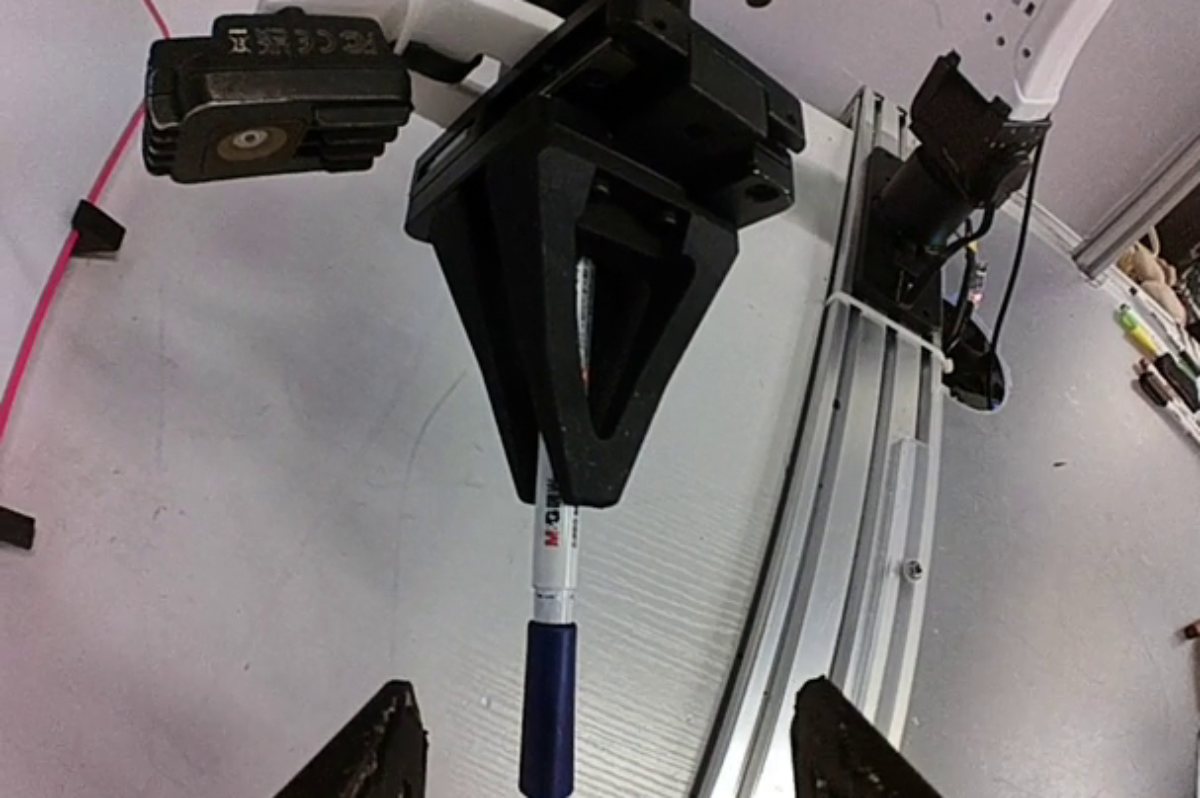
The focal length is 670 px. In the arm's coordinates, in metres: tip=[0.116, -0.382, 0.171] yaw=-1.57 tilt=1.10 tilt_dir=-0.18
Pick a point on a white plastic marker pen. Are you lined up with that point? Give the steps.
White plastic marker pen: at (546, 751)
Where the gripper would land, going straight down: (541, 734)
Error right in the image ≈ 0.001 m
Error up in the image ≈ -0.003 m
Image right, in the arm's axes = (cos(yaw), sin(yaw)) = (cos(-1.57), sin(-1.57)) = (0.001, -1.000)
Image up, in the arm's axes = (-sin(yaw), cos(yaw)) = (1.000, 0.001)
Move = error right * image right + error up * image up = 0.001 * (0.001, -1.000) + (-0.003) * (1.000, 0.001) = (-0.003, -0.001) m
New position = tip + move = (0.116, -0.382) + (-0.003, -0.001) = (0.113, -0.383) m
Length of the move = sqrt((-0.003)^2 + (-0.001)^2) = 0.003 m
Lined up (within 0.02 m)? 0.003 < 0.02, so yes
